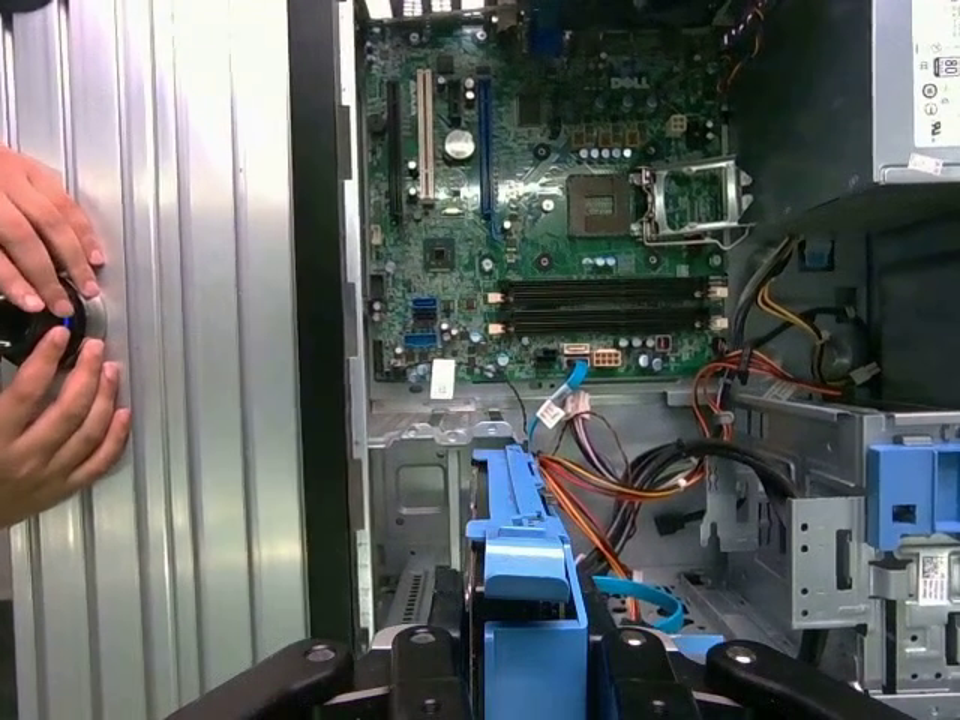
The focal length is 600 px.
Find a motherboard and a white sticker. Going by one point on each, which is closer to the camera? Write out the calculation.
Motherboard: at (548, 168), depth ≈ 40.5 cm
White sticker: at (444, 368), depth ≈ 35.3 cm
Comparison: 35.3 < 40.5
Closer: white sticker
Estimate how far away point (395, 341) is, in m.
0.407
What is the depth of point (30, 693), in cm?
42.7
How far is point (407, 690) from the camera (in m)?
0.090
